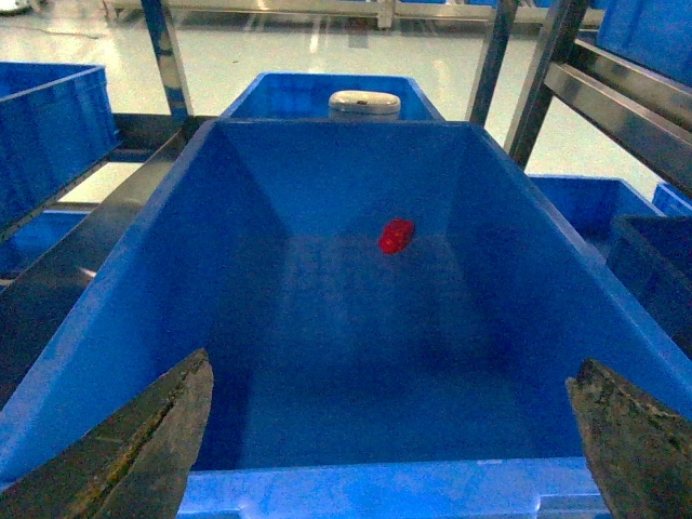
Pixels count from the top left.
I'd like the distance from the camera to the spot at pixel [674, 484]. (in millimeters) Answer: The depth is 72 mm.
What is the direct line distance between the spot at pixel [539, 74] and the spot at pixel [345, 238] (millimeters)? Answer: Close to 577 mm.
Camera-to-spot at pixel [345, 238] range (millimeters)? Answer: Approximately 647 mm.
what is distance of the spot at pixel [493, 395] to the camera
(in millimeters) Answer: 431 mm or so.
